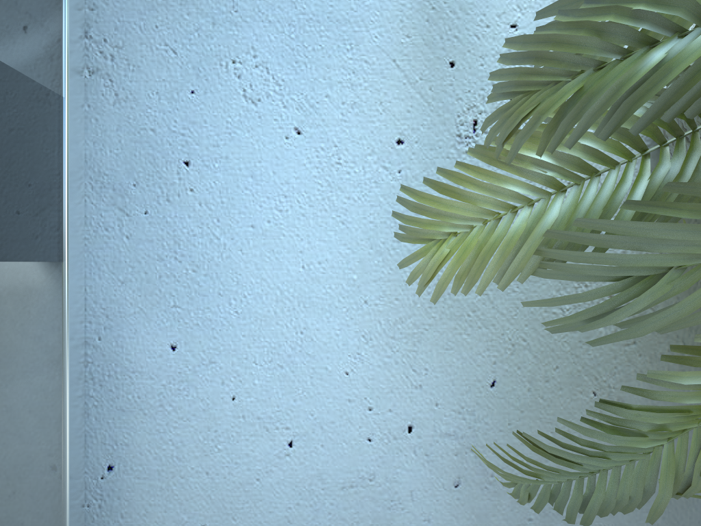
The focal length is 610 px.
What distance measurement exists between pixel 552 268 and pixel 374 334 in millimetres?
456

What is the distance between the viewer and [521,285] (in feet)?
3.22

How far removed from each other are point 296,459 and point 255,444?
0.07 m

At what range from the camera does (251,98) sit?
0.98m

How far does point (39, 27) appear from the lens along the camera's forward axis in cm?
84

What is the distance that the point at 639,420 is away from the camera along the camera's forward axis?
0.57m

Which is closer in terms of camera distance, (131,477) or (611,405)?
(611,405)

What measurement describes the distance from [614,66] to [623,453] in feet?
1.25

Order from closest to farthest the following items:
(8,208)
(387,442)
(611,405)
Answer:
(611,405), (8,208), (387,442)

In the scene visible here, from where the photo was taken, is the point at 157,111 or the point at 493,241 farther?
the point at 157,111

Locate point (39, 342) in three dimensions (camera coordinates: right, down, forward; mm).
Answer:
(-433, 111, 845)

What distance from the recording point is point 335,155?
0.98 meters

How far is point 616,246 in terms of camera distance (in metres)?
0.49

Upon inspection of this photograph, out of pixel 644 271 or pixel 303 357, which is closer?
pixel 644 271

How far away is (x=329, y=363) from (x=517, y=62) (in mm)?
618

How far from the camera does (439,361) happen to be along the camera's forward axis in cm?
98

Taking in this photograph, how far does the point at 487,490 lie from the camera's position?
979 mm

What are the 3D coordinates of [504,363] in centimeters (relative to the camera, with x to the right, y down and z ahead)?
(25, 16, 98)

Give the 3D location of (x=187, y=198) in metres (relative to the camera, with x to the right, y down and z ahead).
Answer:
(-0.26, -0.10, 0.98)

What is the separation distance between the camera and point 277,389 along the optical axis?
38.5 inches

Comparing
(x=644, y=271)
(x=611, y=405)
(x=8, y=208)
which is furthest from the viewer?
(x=8, y=208)

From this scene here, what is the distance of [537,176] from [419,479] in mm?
604

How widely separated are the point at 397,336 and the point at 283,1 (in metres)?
0.57
